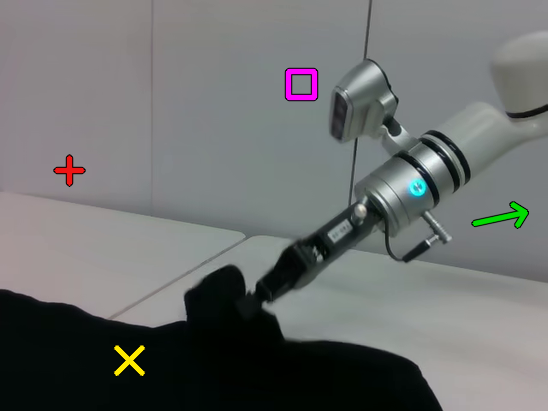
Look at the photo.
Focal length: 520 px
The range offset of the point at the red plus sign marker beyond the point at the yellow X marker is twenty-two inches.
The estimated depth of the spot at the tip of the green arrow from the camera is thirty-one inches.
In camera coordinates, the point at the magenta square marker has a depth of thirty-three inches.
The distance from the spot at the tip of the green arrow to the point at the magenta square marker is sixteen inches.
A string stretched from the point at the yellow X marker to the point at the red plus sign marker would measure twenty-six inches.
